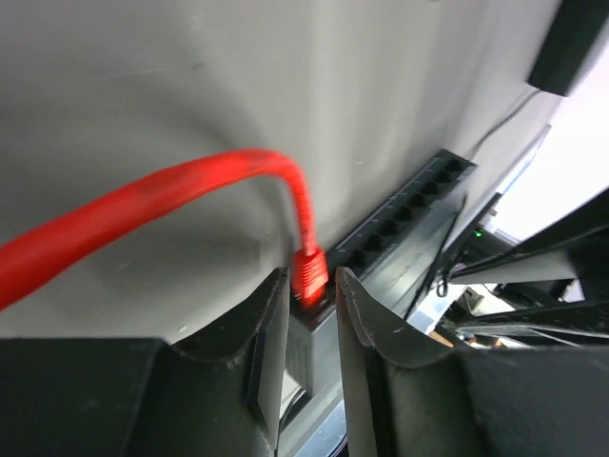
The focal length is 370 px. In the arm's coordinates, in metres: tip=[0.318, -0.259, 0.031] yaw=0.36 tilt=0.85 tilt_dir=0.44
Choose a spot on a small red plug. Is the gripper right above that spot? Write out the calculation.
Small red plug: pixel (310, 271)
Where the gripper would land: (294, 264)
Error right in the image ≈ 0.005 m
Error up in the image ≈ -0.005 m
Image right, in the arm's axes = (cos(yaw), sin(yaw)) = (cos(0.36), sin(0.36)) = (0.936, 0.352)
Image up, in the arm's axes = (-sin(yaw), cos(yaw)) = (-0.352, 0.936)
Move = error right * image right + error up * image up = 0.005 * (0.936, 0.352) + (-0.005) * (-0.352, 0.936) = (0.006, -0.003) m
Target = tip + move = (0.318, -0.259) + (0.006, -0.003) = (0.324, -0.262) m
Distance to move = sqrt(0.006^2 + (-0.003)^2) = 0.007 m
Lined up (within 0.02 m)? 0.007 < 0.02, so yes
